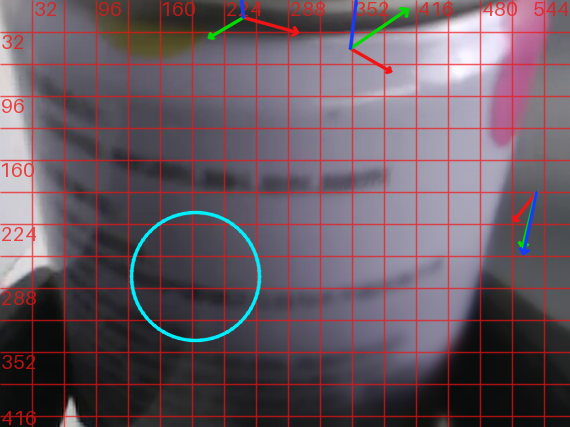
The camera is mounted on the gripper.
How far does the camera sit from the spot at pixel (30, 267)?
The camera is 10.5 inches from the spot at pixel (30, 267).
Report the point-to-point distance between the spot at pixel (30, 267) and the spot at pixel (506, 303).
I get 8.0 inches.
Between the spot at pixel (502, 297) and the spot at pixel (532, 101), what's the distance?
29.0 inches
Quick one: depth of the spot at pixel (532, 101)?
It's about 31.2 inches away.
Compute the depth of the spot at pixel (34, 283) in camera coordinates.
Close to 4.3 inches.
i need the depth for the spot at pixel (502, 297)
About 4.2 inches.
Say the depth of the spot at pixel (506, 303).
Approximately 4.1 inches.
